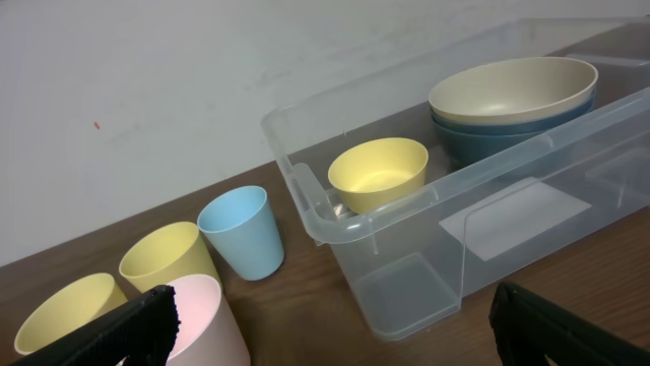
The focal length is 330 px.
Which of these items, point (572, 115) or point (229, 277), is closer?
point (572, 115)

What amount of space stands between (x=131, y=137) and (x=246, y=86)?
0.680 feet

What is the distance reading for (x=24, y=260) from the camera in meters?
0.568

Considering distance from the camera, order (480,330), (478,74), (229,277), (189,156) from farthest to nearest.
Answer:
(189,156) → (478,74) → (229,277) → (480,330)

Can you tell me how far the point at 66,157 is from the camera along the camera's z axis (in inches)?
20.83

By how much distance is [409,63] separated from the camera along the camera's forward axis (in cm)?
43.1

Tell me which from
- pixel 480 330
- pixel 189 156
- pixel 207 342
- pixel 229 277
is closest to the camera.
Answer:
pixel 480 330

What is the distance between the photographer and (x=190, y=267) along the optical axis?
0.307 meters

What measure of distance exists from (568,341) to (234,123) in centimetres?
57.0

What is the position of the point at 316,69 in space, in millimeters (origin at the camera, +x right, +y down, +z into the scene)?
(-19, -198, 571)

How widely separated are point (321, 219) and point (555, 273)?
215 millimetres

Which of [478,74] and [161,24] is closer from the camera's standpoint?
[478,74]

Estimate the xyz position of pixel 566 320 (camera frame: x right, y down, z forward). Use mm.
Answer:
(48, 27, 65)

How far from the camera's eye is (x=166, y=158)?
571 mm

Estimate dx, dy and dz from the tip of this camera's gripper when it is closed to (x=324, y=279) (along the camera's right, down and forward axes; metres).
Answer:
(-0.002, 0.064, 0.244)

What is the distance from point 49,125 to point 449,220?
60.0 centimetres

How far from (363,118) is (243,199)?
0.190 metres

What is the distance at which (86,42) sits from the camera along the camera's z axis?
0.475 meters

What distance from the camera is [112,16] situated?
0.470 m

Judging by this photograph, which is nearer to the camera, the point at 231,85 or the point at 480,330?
the point at 480,330

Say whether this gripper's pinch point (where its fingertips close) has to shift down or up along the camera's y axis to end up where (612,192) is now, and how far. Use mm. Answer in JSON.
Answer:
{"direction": "up", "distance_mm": 27}

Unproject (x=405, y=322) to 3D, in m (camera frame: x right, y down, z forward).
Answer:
(0.060, 0.106, 0.252)

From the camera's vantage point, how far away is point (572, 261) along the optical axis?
27.5cm

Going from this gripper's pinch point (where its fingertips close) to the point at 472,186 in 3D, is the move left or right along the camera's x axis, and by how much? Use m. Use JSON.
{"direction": "right", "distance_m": 0.084}

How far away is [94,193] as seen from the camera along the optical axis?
56.4 centimetres

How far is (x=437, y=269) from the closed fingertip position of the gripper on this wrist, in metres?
0.157

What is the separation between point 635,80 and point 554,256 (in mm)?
207
